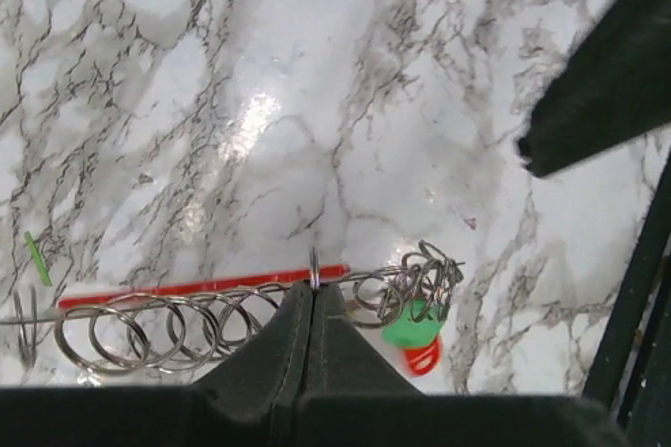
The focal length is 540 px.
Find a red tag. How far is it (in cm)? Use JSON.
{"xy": [422, 360], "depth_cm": 29.2}
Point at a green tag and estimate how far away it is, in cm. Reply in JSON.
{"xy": [404, 333], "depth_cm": 29.0}
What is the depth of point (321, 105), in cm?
30.4
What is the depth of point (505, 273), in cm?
31.6
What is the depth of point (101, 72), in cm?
27.3
